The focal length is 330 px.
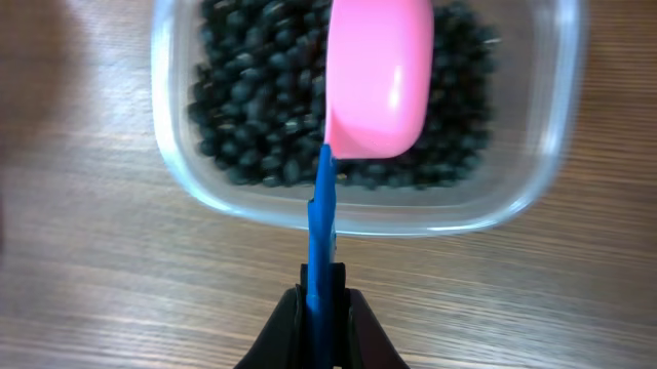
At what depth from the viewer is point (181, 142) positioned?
13.6 cm

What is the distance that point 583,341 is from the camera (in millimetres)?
206

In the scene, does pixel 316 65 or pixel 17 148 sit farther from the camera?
pixel 17 148

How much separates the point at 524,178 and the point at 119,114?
0.755 ft

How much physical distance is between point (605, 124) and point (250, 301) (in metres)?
0.24

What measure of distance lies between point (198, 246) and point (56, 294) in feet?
0.37

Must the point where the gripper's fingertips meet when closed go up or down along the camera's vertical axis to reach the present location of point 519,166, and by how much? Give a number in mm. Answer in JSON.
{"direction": "up", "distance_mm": 42}

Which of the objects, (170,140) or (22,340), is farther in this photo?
(22,340)

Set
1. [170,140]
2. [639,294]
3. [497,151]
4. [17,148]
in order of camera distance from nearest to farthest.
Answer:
1. [170,140]
2. [497,151]
3. [639,294]
4. [17,148]

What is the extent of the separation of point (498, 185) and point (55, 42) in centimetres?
26.9

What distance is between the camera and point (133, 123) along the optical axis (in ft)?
0.70

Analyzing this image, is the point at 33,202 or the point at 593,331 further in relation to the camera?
the point at 33,202

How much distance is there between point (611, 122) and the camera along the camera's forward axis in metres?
0.19

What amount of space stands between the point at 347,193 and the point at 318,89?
5.4 centimetres

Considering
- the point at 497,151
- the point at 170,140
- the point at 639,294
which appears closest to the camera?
the point at 170,140

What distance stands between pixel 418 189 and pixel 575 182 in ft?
0.34

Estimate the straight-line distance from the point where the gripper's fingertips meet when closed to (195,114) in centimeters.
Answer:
9.6

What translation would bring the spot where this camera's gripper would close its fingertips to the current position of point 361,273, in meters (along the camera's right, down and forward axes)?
(0.024, 0.022, 0.117)

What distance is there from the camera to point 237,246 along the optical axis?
217mm

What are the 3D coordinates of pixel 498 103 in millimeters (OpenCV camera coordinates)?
(83, -39, 159)

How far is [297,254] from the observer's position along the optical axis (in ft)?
0.70

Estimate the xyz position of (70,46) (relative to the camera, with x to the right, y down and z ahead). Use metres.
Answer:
(-0.162, -0.087, 0.209)

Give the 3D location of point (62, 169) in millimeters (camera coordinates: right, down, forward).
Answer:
(-176, -10, 220)

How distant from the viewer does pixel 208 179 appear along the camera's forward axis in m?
0.14

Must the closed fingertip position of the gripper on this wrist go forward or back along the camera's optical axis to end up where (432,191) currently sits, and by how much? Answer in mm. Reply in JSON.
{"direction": "forward", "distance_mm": 70}

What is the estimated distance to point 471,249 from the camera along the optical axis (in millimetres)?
204

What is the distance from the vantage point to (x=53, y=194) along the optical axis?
8.79 inches
